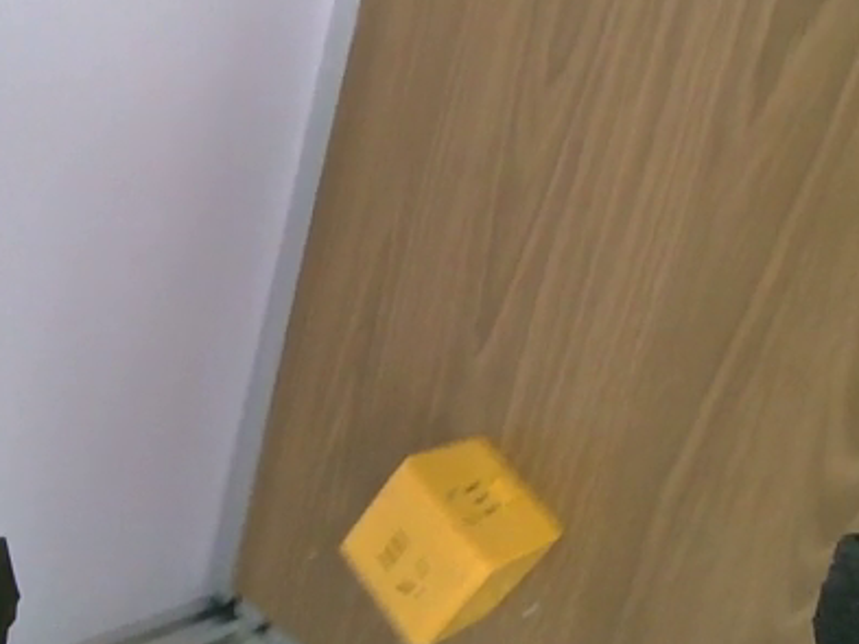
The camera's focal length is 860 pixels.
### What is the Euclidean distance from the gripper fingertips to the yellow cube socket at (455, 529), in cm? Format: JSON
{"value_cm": 26.0}

